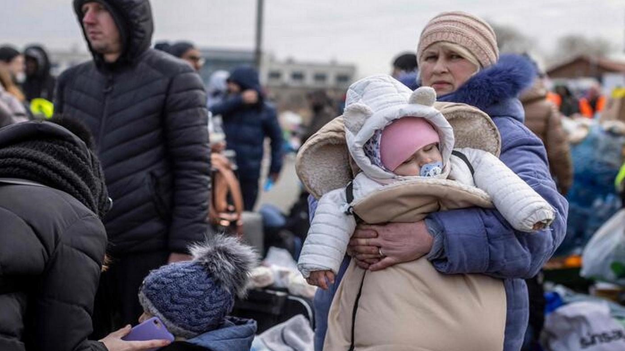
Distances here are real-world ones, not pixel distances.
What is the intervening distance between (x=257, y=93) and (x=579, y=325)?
377 centimetres

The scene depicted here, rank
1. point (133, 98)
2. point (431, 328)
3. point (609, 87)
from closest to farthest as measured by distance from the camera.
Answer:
point (431, 328)
point (133, 98)
point (609, 87)

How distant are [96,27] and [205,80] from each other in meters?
11.4

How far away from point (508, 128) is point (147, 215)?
65.1 inches

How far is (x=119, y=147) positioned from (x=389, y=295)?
165 centimetres

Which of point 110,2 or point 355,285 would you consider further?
point 110,2

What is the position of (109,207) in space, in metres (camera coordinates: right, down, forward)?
(-0.61, 0.09, 2.30)

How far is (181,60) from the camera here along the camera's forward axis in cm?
356

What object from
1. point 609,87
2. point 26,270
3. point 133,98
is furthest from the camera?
point 609,87

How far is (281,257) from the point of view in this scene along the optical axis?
515 cm

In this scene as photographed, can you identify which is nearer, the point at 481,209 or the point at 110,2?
the point at 481,209

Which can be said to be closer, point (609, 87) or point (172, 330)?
point (172, 330)

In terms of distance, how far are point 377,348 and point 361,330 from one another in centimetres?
8

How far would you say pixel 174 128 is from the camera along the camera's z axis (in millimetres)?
3393

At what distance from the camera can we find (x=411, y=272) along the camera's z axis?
7.21ft

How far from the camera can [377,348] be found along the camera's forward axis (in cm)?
214

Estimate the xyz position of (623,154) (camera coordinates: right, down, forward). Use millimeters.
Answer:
(2692, -184, 6688)

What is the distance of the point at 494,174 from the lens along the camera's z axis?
7.16 feet

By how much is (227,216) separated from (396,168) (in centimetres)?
256

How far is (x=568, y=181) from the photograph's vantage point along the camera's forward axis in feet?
18.2

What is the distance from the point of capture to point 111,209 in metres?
3.29

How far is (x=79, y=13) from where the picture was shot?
3602 mm

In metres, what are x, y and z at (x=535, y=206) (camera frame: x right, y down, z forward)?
(0.59, 0.08, 2.05)
